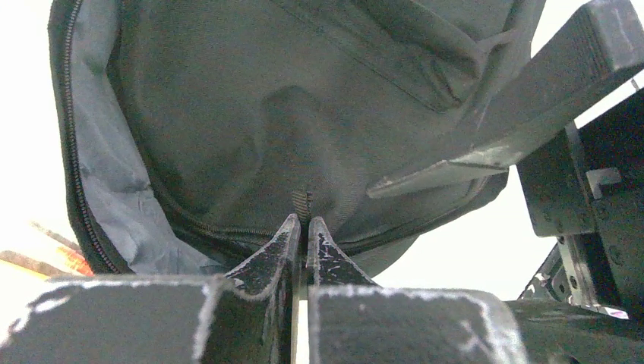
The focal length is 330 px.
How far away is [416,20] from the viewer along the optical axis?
9.89 inches

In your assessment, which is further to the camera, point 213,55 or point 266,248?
point 213,55

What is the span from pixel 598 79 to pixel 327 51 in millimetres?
202

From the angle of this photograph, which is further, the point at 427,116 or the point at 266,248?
the point at 427,116

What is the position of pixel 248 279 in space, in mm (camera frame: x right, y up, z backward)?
(-17, -23, -77)

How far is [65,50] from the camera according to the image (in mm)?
168

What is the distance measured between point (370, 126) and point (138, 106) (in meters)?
0.169

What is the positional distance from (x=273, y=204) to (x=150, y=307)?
8.19 inches

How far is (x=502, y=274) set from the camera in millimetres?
353

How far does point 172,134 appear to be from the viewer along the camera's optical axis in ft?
0.729

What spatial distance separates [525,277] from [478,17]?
0.279 meters

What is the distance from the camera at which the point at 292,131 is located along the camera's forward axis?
249 millimetres

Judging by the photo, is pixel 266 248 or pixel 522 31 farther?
pixel 522 31

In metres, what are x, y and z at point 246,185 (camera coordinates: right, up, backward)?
(-0.054, -0.001, -0.237)

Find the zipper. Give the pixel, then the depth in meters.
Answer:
(72, 144), 0.158 meters

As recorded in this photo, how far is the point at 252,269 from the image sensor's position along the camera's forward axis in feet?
0.280

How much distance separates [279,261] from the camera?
91 millimetres

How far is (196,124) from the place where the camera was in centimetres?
22.8
